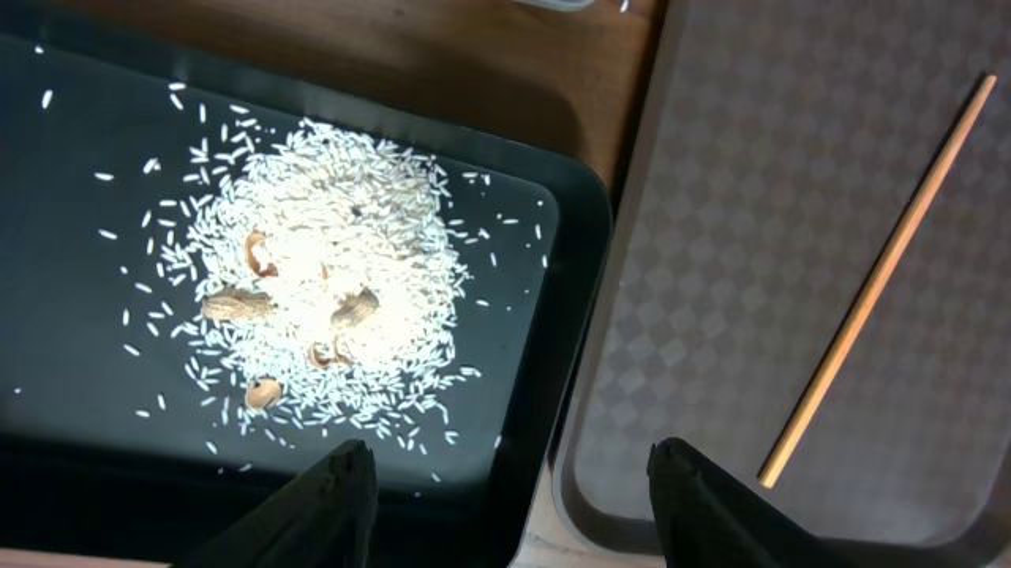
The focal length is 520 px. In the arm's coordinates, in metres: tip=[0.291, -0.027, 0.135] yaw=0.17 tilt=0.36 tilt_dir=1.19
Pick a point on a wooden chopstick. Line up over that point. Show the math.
Wooden chopstick: pixel (913, 212)
Going straight down, the gripper lands at: (448, 313)
Gap right in the picture: about 0.242 m
Gap up in the picture: about 0.048 m
Picture right, in the arm's axes = (cos(yaw), sin(yaw)) = (cos(0.17), sin(0.17)) = (0.986, 0.169)
Picture up, in the arm's axes = (-sin(yaw), cos(yaw)) = (-0.169, 0.986)
Move = gap right * picture right + gap up * picture up = 0.242 * (0.986, 0.169) + 0.048 * (-0.169, 0.986) = (0.230, 0.088) m
Target = tip + move = (0.291, -0.027) + (0.230, 0.088) = (0.521, 0.061) m
Distance to move = sqrt(0.230^2 + 0.088^2) = 0.246 m
Lined up before moving (within 0.02 m)? 0.246 >= 0.02, so no
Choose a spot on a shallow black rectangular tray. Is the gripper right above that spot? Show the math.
Shallow black rectangular tray: pixel (114, 496)
Going straight down, the gripper lands at: (448, 313)
Gap right in the picture: about -0.140 m
Gap up in the picture: about -0.073 m
Picture right, in the arm's axes = (cos(yaw), sin(yaw)) = (cos(0.17), sin(0.17)) = (0.986, 0.169)
Picture up, in the arm's axes = (-sin(yaw), cos(yaw)) = (-0.169, 0.986)
Move = gap right * picture right + gap up * picture up = -0.140 * (0.986, 0.169) + (-0.073) * (-0.169, 0.986) = (-0.126, -0.096) m
Target = tip + move = (0.291, -0.027) + (-0.126, -0.096) = (0.165, -0.123) m
Distance to move = sqrt((-0.126)^2 + (-0.096)^2) = 0.158 m
Lined up (within 0.02 m)? 0.158 >= 0.02, so no
